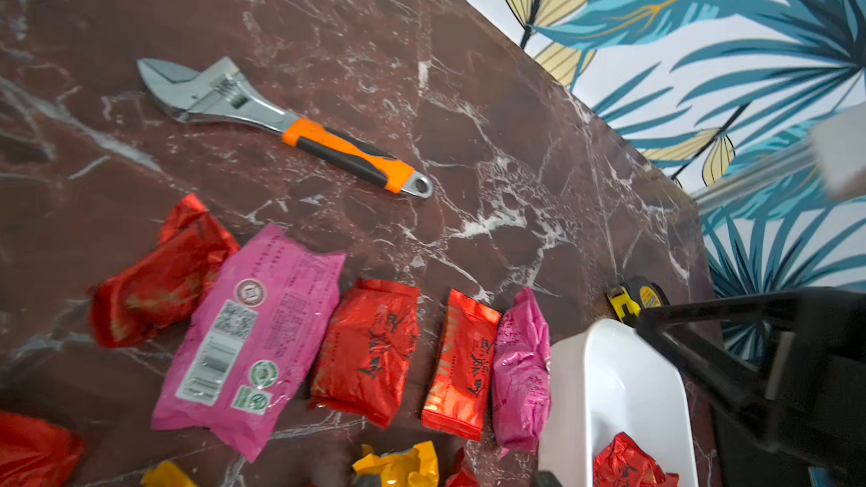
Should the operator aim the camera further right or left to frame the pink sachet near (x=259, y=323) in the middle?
Left

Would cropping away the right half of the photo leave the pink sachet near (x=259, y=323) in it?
Yes

